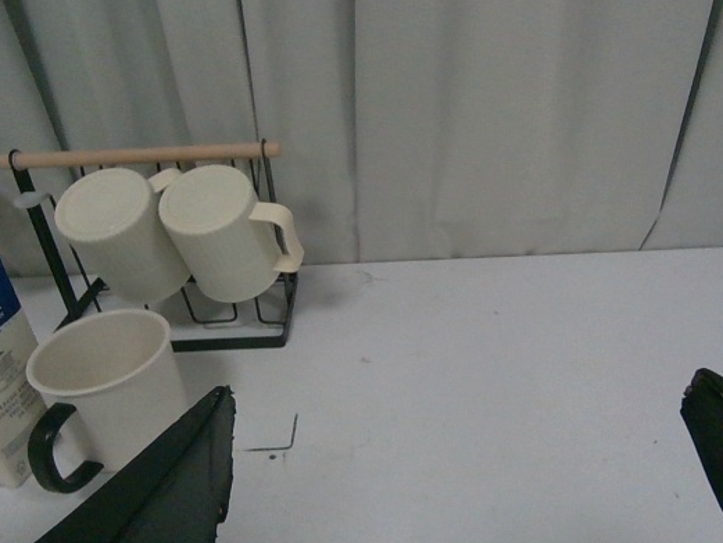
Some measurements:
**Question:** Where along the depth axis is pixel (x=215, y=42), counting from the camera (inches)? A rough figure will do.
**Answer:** 19

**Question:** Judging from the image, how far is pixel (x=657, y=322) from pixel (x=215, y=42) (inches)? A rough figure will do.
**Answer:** 19

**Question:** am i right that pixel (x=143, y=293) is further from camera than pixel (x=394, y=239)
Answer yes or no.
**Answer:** No.

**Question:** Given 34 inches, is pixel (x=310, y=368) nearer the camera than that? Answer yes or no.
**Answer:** Yes.

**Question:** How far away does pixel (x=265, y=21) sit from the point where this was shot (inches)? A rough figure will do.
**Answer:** 19

